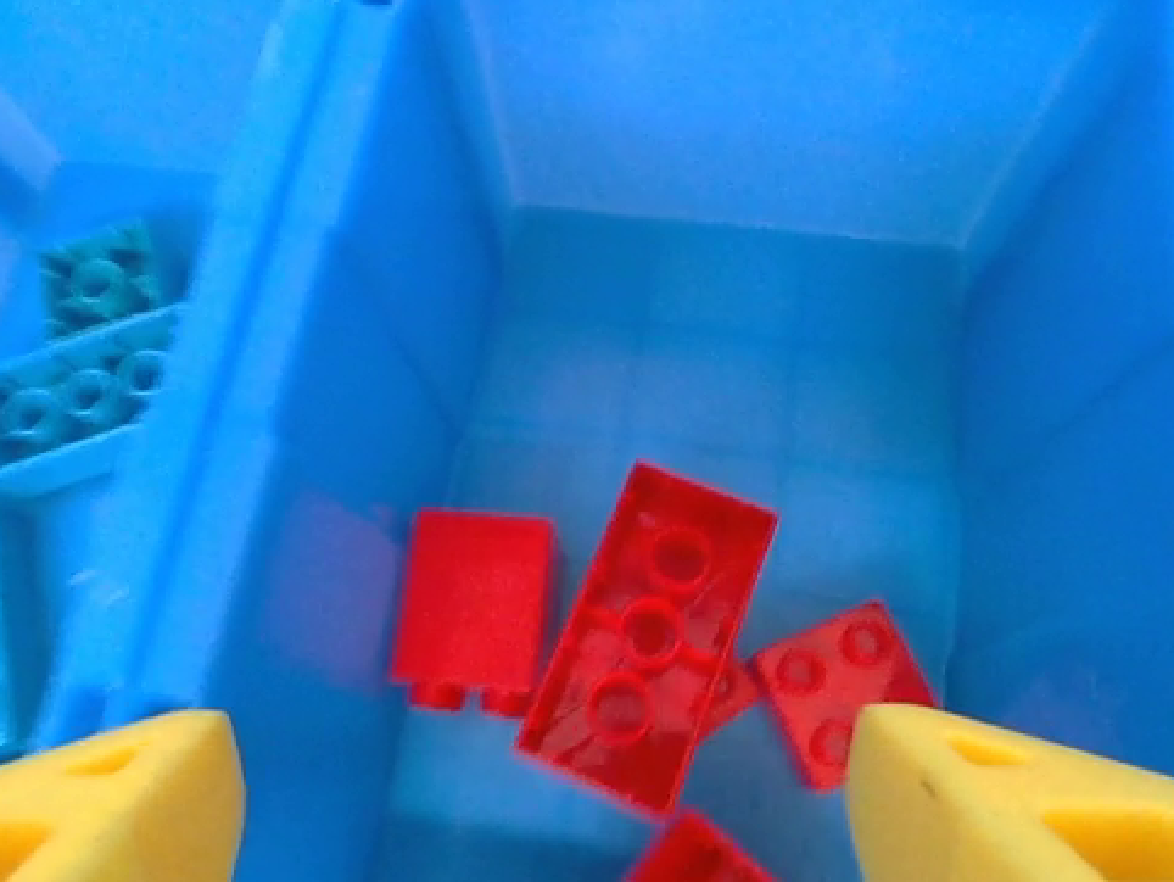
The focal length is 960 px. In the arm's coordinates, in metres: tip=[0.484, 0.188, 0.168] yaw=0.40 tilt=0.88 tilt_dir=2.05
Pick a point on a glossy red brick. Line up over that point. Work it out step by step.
Glossy red brick: at (622, 700)
Going straight down, the gripper lands at: (592, 791)
Offset right in the image ≈ 0.007 m
Offset up in the image ≈ 0.017 m
Image right, in the arm's axes = (cos(yaw), sin(yaw)) = (cos(0.40), sin(0.40)) = (0.921, 0.389)
Image up, in the arm's axes = (-sin(yaw), cos(yaw)) = (-0.389, 0.921)
Move = offset right × image right + offset up × image up = 0.007 × (0.921, 0.389) + 0.017 × (-0.389, 0.921) = (0.000, 0.018) m
New position = tip + move = (0.484, 0.188) + (0.000, 0.018) = (0.484, 0.206) m
Length of the move = √(0.000² + 0.018²) = 0.018 m
Lined up before moving (within 0.02 m)? 0.018 < 0.02, so yes
